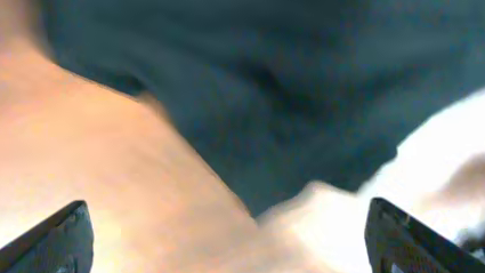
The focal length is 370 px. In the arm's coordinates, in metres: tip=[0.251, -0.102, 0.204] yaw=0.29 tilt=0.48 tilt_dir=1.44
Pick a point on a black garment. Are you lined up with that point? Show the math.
Black garment: at (307, 7)
Going straight down, the gripper lands at: (175, 124)
Error right in the image ~ 0.115 m
Error up in the image ~ 0.100 m
Image right, in the arm's axes = (cos(yaw), sin(yaw)) = (cos(0.29), sin(0.29)) = (0.958, 0.286)
Image up, in the arm's axes = (-sin(yaw), cos(yaw)) = (-0.286, 0.958)
Move = error right * image right + error up * image up = 0.115 * (0.958, 0.286) + 0.100 * (-0.286, 0.958) = (0.082, 0.129) m
Target = tip + move = (0.251, -0.102) + (0.082, 0.129) = (0.333, 0.027) m
Length of the move = sqrt(0.082**2 + 0.129**2) = 0.153 m
Lined up (within 0.02 m)? 0.153 >= 0.02, so no
